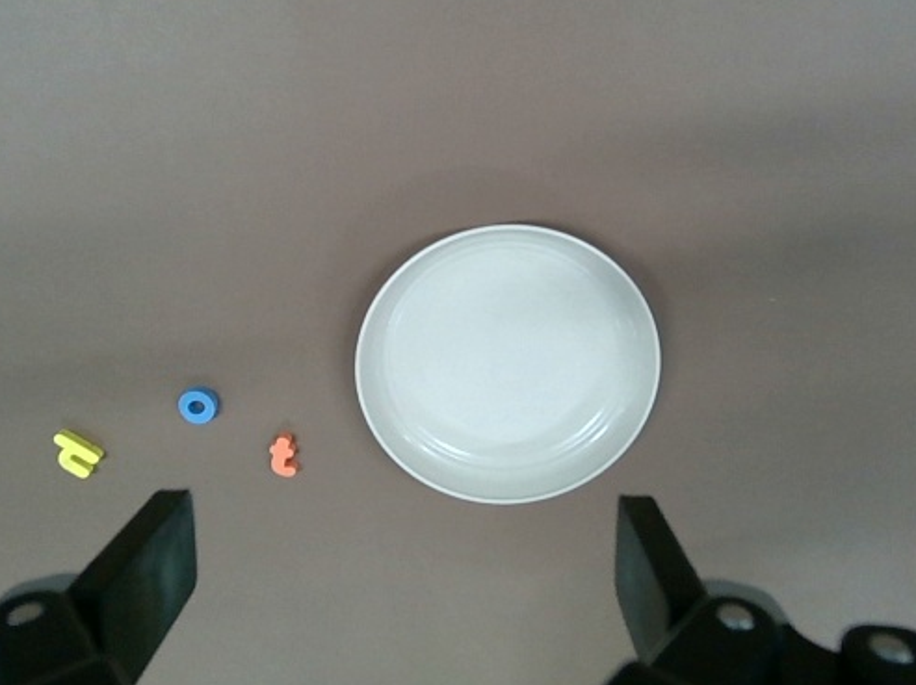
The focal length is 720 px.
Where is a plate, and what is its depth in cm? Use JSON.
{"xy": [511, 353], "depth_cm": 48.6}
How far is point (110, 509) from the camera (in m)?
0.521
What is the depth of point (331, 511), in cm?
52.3
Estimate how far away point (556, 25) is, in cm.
43.0
